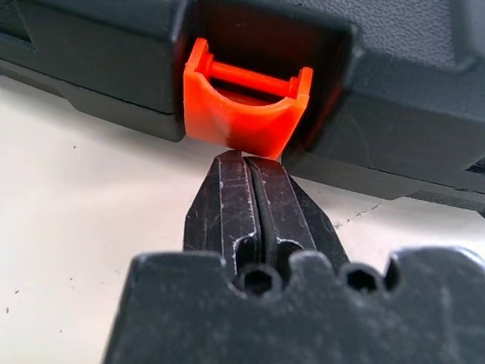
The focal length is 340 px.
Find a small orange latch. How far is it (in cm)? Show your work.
Position in the image: (232, 118)
Edges: (184, 84), (300, 116)
Size in the image = sqrt((300 - 184)**2 + (116 - 84)**2) = 120 px
Physical size ~ 2.4 cm
Depth = focal length * physical size / size in the image = 340 * 2.4 / 120 = 6.8 cm
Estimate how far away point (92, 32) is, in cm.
6.5
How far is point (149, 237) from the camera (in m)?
0.11
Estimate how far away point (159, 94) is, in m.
0.08
